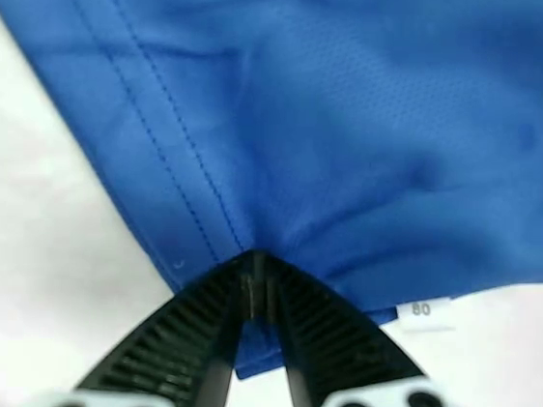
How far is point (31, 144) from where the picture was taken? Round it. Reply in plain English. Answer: I'd estimate 0.11 m.
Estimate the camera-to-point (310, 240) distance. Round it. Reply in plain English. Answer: Estimated at 0.12 m.
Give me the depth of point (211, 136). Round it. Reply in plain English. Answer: Maybe 0.12 m.
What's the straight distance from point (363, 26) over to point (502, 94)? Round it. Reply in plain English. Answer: Around 0.04 m, point to point.
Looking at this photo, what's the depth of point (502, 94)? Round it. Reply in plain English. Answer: The camera is 0.12 m from point (502, 94).
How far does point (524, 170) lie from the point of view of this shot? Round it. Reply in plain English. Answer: The camera is 0.12 m from point (524, 170).
